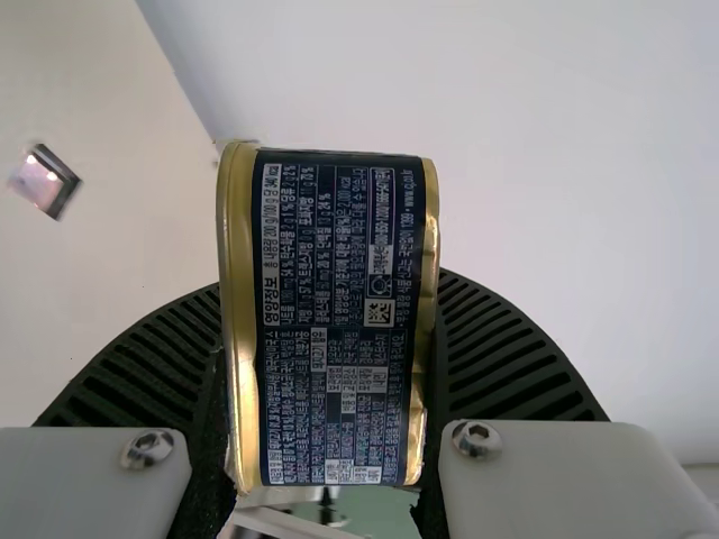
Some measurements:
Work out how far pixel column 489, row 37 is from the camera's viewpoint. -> ~451mm
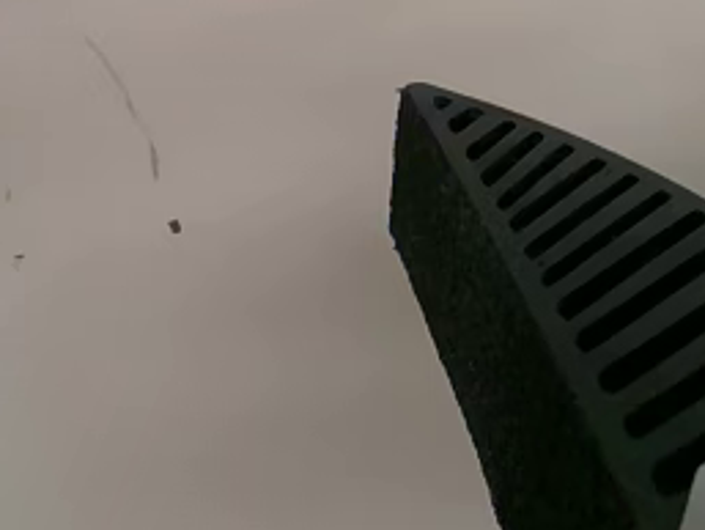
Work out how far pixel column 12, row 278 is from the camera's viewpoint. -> ~376mm
